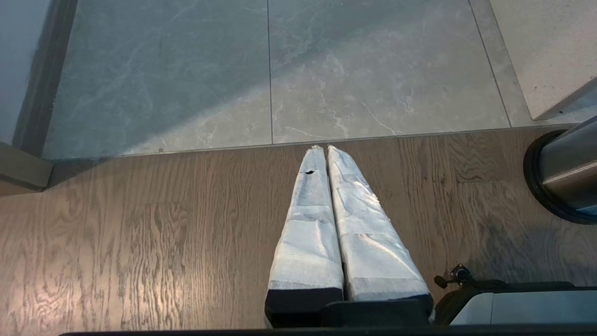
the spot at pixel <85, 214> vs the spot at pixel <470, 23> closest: spot at pixel <85, 214>
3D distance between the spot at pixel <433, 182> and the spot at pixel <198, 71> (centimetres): 69.1
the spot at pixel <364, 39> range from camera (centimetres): 87.1
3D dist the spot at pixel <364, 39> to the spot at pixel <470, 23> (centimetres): 31.8
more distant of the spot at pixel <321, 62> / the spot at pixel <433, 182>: spot at pixel <321, 62>
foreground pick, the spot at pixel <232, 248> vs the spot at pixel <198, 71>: spot at pixel <232, 248>
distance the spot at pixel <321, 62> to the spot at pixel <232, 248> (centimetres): 55.4
